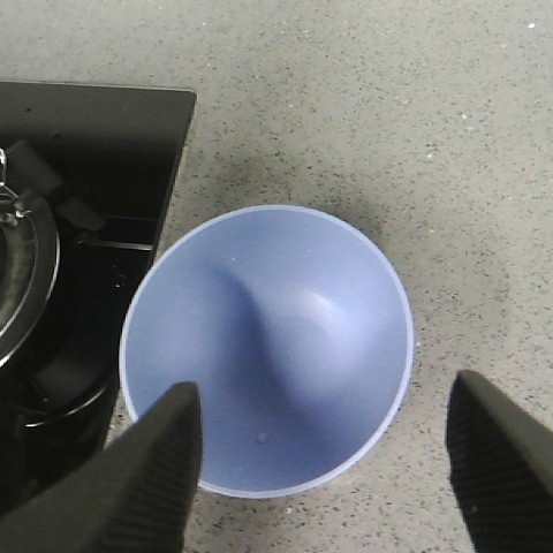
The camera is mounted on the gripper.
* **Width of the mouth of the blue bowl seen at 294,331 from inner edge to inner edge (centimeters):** 13.6
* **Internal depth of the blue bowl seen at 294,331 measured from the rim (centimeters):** 6.5
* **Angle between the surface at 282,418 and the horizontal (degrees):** 5
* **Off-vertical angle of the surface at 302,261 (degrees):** 31
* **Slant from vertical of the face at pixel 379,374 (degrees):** 23
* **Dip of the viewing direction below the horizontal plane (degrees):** 66
